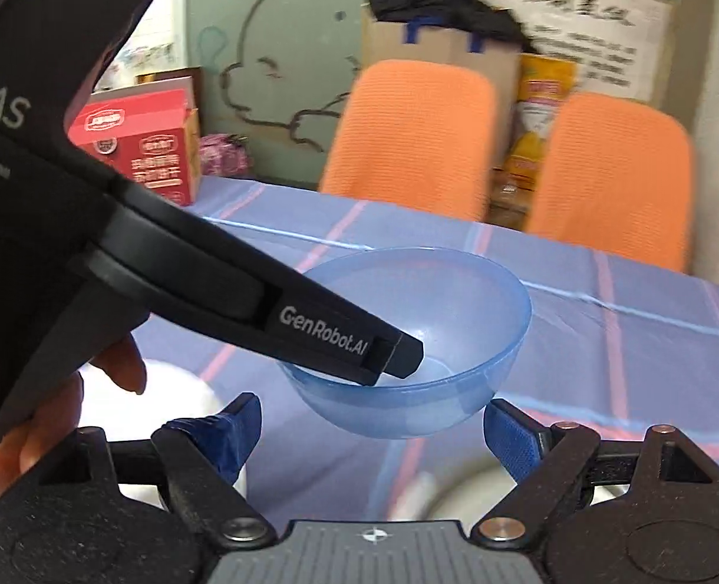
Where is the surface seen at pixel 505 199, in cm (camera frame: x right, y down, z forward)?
(38.4, -24.6, 110.4)

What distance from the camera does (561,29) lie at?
1.019 meters

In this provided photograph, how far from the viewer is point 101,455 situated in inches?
2.80

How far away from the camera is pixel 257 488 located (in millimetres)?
231

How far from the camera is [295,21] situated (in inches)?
52.68

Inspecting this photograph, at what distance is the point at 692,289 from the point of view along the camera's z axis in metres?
0.412

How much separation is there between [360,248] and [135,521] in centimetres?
41.2

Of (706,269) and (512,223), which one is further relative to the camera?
(512,223)

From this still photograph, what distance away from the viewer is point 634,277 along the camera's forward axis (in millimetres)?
426

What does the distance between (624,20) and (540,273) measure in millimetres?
1074

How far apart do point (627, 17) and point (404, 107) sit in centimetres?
77.7

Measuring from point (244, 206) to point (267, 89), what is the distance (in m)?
1.205

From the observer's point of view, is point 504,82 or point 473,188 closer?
point 473,188

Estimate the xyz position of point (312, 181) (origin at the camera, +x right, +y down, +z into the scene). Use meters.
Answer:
(-0.185, -0.429, 1.666)

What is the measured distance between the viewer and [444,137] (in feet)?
2.833

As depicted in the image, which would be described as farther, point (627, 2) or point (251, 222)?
point (627, 2)

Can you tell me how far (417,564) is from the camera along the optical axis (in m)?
0.049

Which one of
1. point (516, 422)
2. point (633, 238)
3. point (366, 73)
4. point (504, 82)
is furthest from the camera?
point (504, 82)

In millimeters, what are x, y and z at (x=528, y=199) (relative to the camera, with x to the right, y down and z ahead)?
(459, -254, 1123)

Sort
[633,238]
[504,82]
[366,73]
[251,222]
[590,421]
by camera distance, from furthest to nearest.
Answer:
[504,82]
[366,73]
[633,238]
[251,222]
[590,421]

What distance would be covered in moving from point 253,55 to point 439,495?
1655mm

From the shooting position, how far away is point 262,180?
1720 mm

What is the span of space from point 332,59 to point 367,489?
147.1 cm
